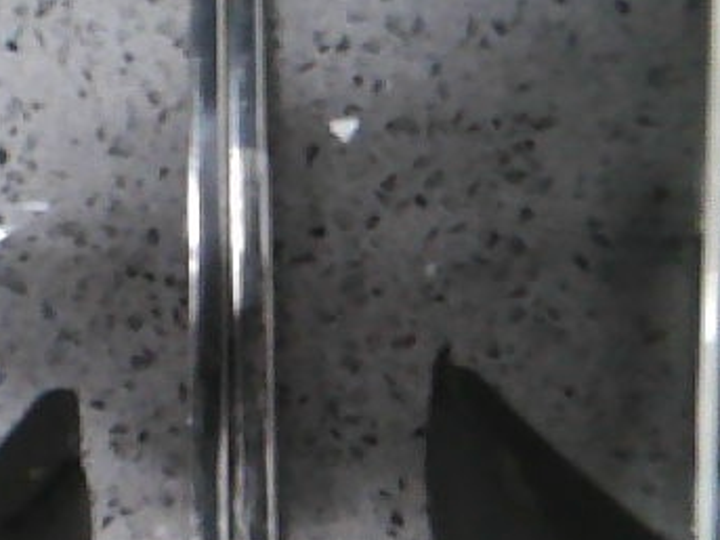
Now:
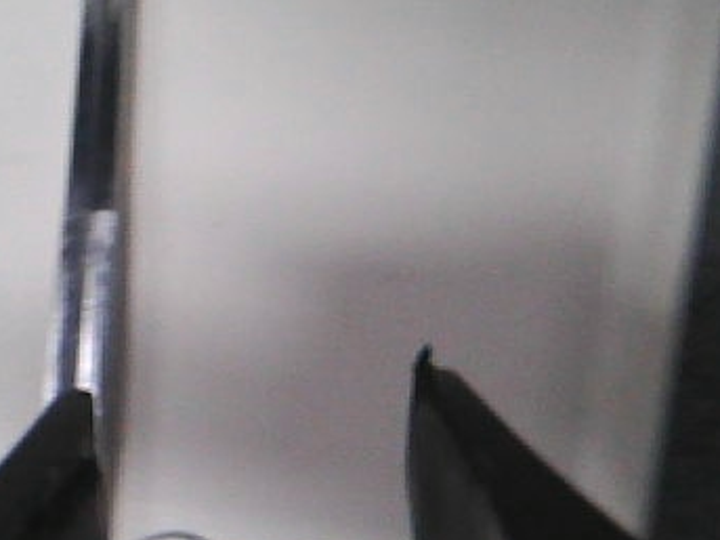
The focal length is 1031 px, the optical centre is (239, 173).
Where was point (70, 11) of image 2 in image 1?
out of view
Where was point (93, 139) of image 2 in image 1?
out of view
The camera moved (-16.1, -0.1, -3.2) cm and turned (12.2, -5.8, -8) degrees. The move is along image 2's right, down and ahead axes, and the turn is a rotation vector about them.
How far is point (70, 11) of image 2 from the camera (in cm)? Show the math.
Match in image 1: out of view, so can't triangulate
Depth ≈ 18.4 cm
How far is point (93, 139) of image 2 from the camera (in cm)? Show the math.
Match in image 1: out of view, so can't triangulate
Depth ≈ 18.0 cm
